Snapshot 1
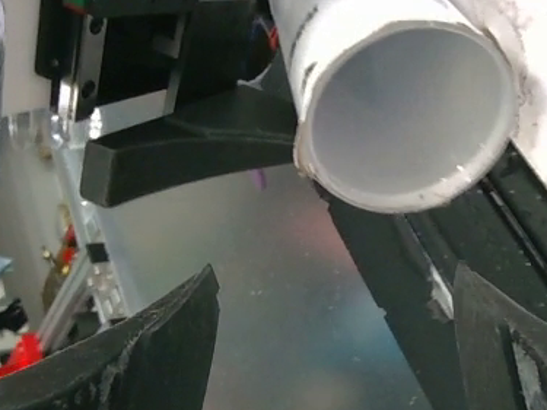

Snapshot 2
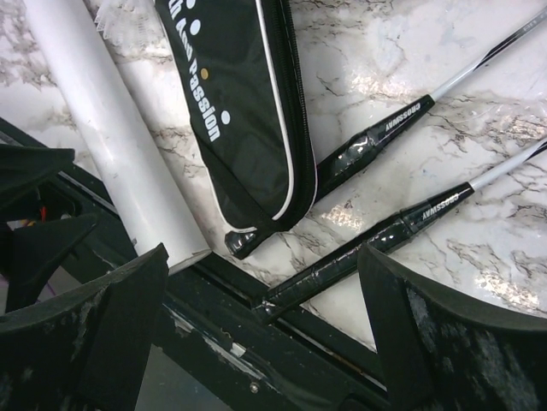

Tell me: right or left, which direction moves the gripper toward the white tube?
Left.
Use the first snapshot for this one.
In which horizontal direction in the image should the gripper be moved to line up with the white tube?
Right.
